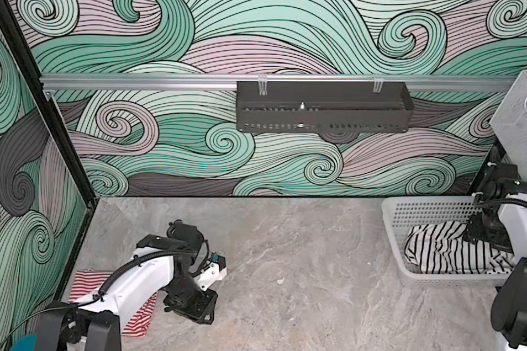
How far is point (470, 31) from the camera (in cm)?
89.7
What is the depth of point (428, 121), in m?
1.07
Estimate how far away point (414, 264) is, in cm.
104.9
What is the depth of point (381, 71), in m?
0.96
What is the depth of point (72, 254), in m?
1.16
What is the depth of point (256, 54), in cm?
93.5
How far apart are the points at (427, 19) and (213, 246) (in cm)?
75.0
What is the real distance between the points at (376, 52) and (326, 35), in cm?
12.6
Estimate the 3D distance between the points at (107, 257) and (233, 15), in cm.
68.3
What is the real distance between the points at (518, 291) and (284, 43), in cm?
69.1
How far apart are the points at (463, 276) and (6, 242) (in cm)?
106.4
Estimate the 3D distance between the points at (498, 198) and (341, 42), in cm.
48.0
